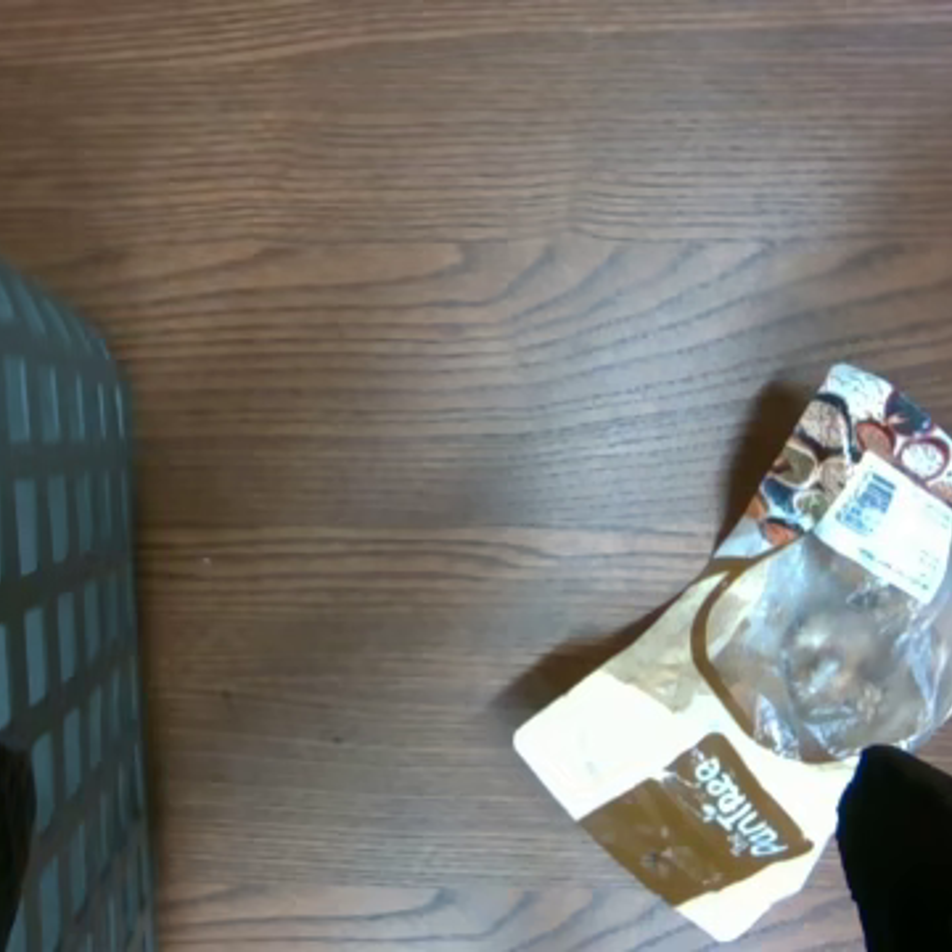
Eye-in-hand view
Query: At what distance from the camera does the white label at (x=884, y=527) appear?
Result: 319 mm
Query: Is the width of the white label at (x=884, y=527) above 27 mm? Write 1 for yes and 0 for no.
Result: 1
